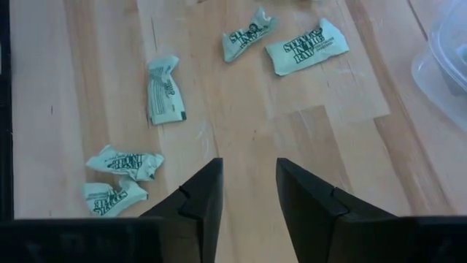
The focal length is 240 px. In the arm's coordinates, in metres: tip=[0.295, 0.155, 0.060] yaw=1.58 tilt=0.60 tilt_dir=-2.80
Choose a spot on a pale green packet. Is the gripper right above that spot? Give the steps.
Pale green packet: pixel (295, 54)
Where the gripper would land: (266, 173)
Error right in the picture ≈ 0.026 m
Error up in the picture ≈ 0.092 m
Picture right, in the arm's axes = (cos(yaw), sin(yaw)) = (cos(1.58), sin(1.58)) = (-0.009, 1.000)
Picture up, in the arm's axes = (-sin(yaw), cos(yaw)) = (-1.000, -0.009)
Move = error right · picture right + error up · picture up = 0.026 · (-0.009, 1.000) + 0.092 · (-1.000, -0.009) = (-0.092, 0.025) m
Goal = tip + move = (0.295, 0.155) + (-0.092, 0.025) = (0.203, 0.180) m
Distance to move = √((-0.092)² + 0.025²) = 0.095 m
Lined up (within 0.02 m)? 0.095 ≥ 0.02, so no
